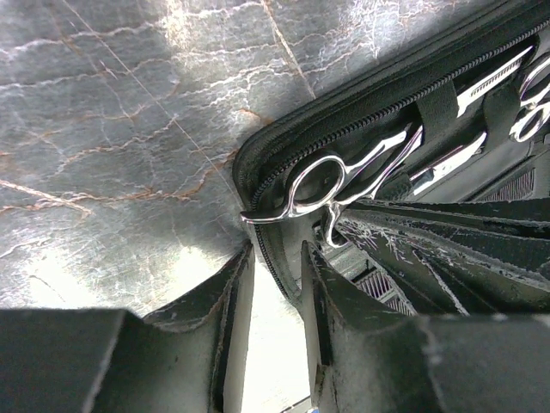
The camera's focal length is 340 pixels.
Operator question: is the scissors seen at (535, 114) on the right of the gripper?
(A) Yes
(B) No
(A) Yes
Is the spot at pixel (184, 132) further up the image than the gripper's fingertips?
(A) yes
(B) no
(A) yes
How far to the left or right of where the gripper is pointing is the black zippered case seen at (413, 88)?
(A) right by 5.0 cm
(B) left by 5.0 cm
(A) right by 5.0 cm
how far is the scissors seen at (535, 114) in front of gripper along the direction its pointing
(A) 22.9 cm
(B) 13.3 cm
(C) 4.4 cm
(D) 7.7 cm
(D) 7.7 cm
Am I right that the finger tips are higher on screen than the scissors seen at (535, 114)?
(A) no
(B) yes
(A) no
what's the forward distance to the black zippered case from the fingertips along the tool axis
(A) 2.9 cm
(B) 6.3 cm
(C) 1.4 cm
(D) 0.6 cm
(A) 2.9 cm
